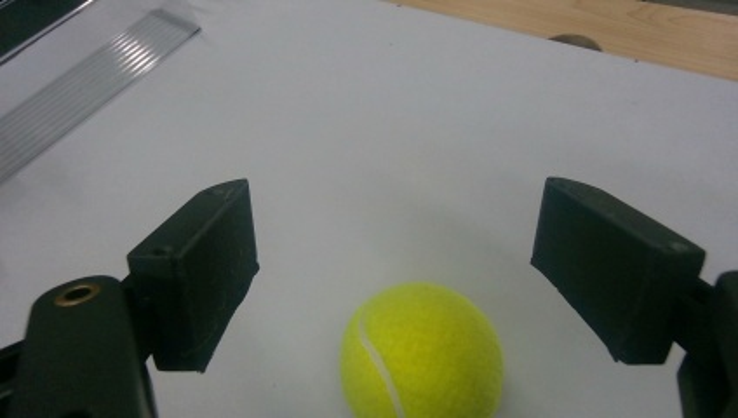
**Question:** Taking the point at column 176, row 286 as the reference, how far behind it is the ball at column 423, row 354 in depth? (Unit: m)
**Answer:** 0.064

